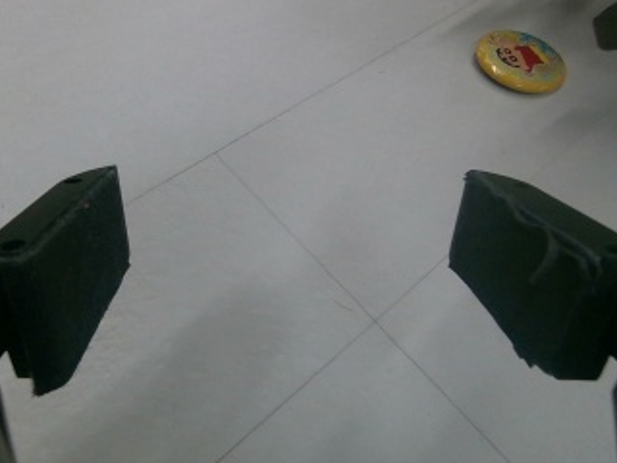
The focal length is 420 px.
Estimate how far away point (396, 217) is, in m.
0.16
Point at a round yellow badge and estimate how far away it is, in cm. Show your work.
Position in the image: (521, 62)
Endpoints: (479, 45), (563, 79)
Apparent size = √((563 − 479)² + (79 − 45)²) = 91 px
Real size ≈ 4.2 cm
Distance = focal length × real size ÷ apparent size = 420 × 4.2 ÷ 91 = 19.4 cm
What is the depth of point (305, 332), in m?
0.14
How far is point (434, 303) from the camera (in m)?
0.14
